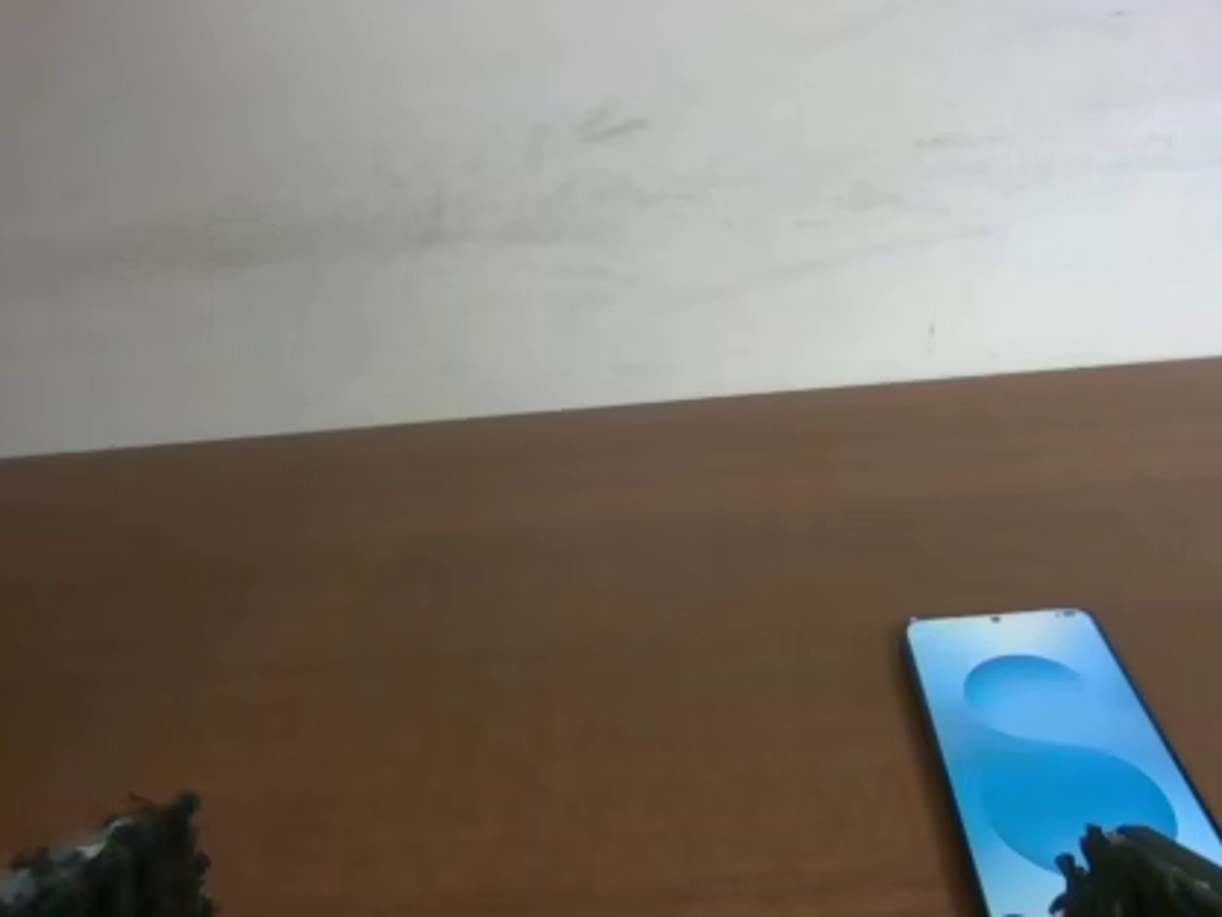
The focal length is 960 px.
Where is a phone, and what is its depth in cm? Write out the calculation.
Location: (1061, 765)
Opposite edges: (955, 813), (1173, 753)
Span in the image = sqrt((1173 - 955)^2 + (813 - 753)^2) = 226 px
Actual span ≈ 7.7 cm
Depth = focal length * actual span / span in the image = 960 * 7.7 / 226 = 32.7 cm
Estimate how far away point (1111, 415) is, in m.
0.544
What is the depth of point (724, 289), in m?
0.593
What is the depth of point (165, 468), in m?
0.628
